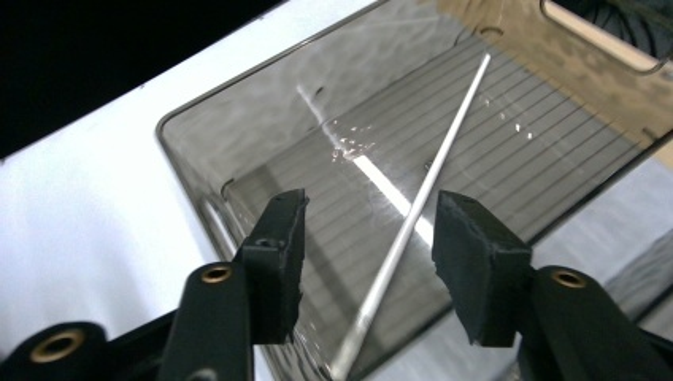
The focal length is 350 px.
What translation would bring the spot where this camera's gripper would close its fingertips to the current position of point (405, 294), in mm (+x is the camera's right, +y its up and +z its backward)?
(31, -53, -87)

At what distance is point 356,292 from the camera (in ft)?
0.668

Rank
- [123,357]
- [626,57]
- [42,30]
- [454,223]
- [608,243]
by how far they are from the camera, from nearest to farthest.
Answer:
[123,357]
[454,223]
[608,243]
[626,57]
[42,30]

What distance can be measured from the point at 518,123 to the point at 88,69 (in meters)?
0.385

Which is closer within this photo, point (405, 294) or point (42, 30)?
point (405, 294)

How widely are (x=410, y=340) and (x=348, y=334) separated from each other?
0.034 meters

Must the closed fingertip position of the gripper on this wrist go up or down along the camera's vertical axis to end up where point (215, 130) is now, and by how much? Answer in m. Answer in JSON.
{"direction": "up", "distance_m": 0.042}

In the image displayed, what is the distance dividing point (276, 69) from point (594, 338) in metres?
0.191

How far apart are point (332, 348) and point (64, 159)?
0.872ft

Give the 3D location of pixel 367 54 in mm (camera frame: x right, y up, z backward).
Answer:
(21, 92, -234)

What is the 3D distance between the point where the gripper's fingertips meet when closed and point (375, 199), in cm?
11.7

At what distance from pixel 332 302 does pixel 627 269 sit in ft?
0.540

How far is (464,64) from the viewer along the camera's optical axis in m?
0.268

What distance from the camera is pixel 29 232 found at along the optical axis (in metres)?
0.254

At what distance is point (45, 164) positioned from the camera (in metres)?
0.283

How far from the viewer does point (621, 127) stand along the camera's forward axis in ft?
0.744

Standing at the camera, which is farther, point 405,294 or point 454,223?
point 405,294

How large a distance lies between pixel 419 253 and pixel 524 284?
0.457 ft

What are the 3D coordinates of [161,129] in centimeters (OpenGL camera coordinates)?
(-9.0, 3.2, -17.7)

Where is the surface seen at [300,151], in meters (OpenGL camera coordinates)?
(-0.026, 0.029, -0.253)

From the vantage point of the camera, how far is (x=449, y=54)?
10.77 inches

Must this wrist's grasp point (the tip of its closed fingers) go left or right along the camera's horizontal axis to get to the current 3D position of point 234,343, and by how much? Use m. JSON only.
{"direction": "left", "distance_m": 0.024}

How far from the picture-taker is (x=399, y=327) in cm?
19.2

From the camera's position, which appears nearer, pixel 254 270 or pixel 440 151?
pixel 254 270

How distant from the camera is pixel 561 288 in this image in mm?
64

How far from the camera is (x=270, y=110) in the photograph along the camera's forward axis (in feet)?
0.725

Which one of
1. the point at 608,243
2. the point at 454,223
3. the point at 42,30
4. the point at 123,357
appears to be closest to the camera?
the point at 123,357
